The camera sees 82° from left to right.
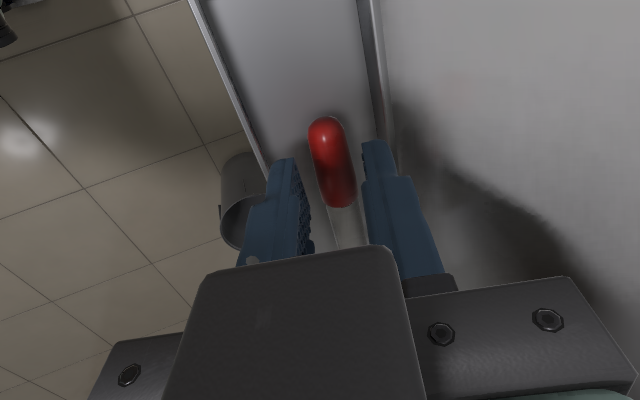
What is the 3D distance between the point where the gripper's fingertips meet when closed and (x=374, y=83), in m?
0.04

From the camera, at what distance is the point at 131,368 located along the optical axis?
0.07 m

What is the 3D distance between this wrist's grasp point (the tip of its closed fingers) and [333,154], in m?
0.01

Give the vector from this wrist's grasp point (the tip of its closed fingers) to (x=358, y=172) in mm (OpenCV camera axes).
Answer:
(14, -5, 37)

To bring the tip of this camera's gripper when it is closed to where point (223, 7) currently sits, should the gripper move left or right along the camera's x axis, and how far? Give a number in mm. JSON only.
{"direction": "left", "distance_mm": 40}

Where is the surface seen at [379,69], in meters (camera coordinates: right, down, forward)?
(0.024, -0.052, 0.148)

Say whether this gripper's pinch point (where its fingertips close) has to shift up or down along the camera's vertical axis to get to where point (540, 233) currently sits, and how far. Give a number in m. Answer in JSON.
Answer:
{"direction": "down", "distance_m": 0.018}

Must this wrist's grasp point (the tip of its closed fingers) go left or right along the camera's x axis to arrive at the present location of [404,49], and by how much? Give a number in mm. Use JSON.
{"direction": "right", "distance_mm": 23}

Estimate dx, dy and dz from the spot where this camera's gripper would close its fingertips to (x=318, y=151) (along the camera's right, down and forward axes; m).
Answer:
(-0.007, -0.011, 0.002)

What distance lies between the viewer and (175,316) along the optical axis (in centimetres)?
167.3

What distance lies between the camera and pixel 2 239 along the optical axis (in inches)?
47.42

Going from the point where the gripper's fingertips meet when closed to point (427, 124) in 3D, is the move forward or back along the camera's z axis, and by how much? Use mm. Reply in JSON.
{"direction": "back", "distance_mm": 27}

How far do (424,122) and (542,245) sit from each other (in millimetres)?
60

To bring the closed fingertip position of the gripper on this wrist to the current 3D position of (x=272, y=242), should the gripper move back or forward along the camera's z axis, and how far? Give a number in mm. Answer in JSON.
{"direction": "back", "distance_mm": 47}

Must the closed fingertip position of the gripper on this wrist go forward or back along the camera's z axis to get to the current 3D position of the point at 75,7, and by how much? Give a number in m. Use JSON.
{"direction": "forward", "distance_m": 0.728}

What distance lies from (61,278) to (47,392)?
0.81 m

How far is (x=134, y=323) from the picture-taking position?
5.335ft

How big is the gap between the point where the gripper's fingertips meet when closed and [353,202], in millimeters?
30

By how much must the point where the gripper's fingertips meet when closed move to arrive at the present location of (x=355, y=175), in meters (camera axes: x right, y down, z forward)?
(0.011, -0.002, 0.019)

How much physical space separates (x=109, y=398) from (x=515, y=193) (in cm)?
10.1
